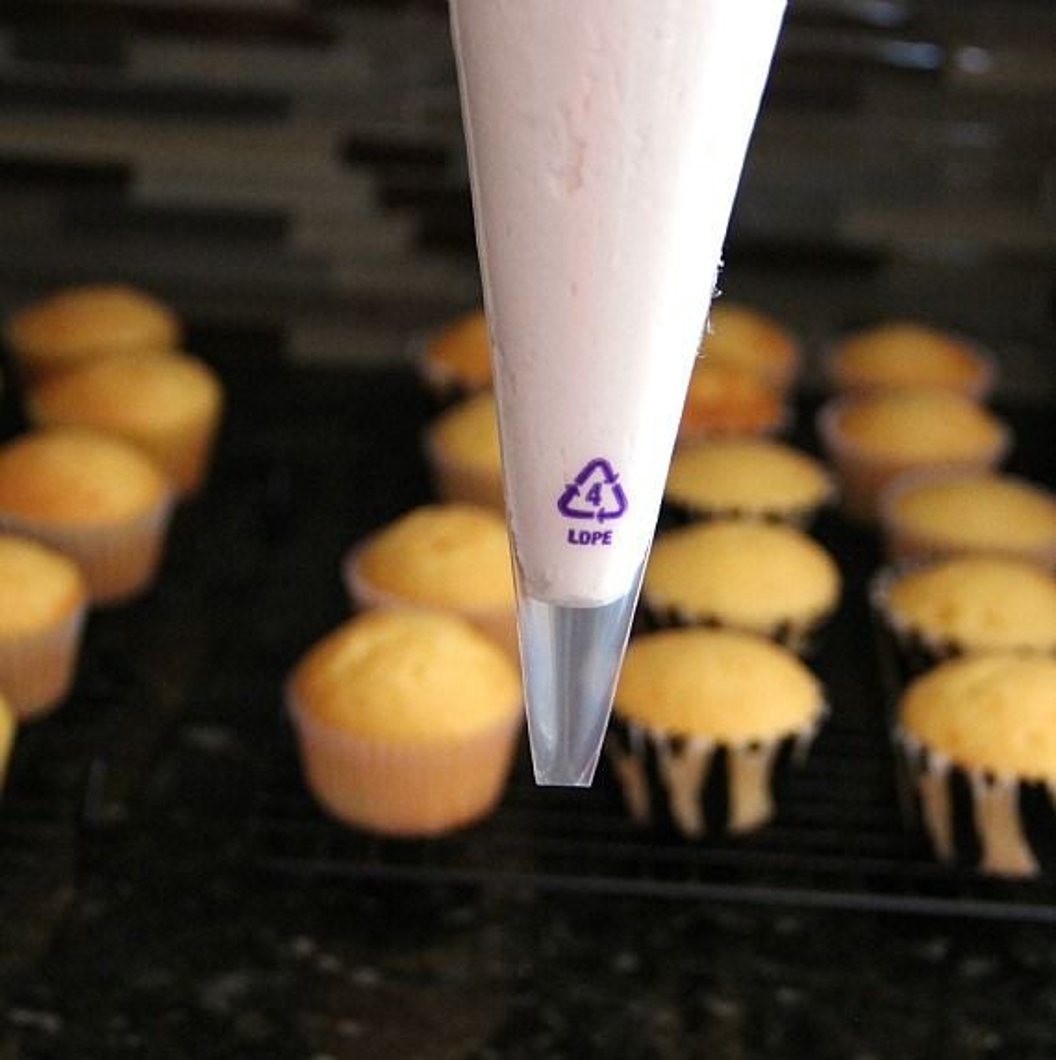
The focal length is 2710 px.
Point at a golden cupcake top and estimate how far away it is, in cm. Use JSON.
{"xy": [406, 677], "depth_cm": 81.4}
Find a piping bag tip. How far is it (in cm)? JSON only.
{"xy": [571, 681], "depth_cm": 54.9}
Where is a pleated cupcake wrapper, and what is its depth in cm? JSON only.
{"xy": [406, 775], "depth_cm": 79.6}
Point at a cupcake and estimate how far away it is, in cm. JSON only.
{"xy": [406, 721], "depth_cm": 80.6}
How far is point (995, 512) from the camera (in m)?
0.961
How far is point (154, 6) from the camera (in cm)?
101.6
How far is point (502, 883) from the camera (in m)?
0.756
